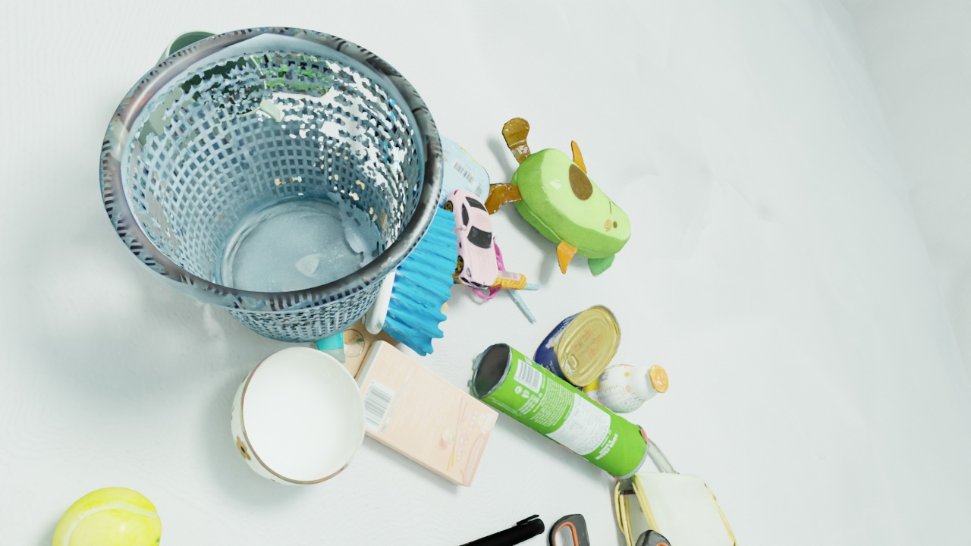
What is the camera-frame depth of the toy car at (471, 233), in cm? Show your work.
Edge pixels: (466, 190), (479, 289)
Real size across the view ≈ 11.2 cm
Size in the image = √((479 − 466)² + (289 − 190)²) = 100 px
Focal length ≈ 700 px
Distance = focal length × real size ÷ size in the image = 700 × 11.2 ÷ 100 = 78.4 cm
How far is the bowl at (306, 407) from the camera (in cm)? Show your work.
Edge pixels: (299, 346), (299, 485)
Real size across the view ≈ 11.8 cm
Size in the image = 485 − 346 = 139 px
Distance = focal length × real size ÷ size in the image = 700 × 11.8 ÷ 139 = 59.4 cm
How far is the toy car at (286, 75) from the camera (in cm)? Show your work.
Edge pixels: (249, 63), (332, 70)
Real size across the view ≈ 9.0 cm
Size in the image = √((332 − 249)² + (70 − 63)²) = 83 px
Distance = focal length × real size ÷ size in the image = 700 × 9.0 ÷ 83 = 75.9 cm
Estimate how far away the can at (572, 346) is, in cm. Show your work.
Edge pixels: (608, 308), (558, 375)
Real size across the view ≈ 10.8 cm
Size in the image = √((608 − 558)² + (375 − 308)²) = 84 px
Distance = focal length × real size ÷ size in the image = 700 × 10.8 ÷ 84 = 90.0 cm
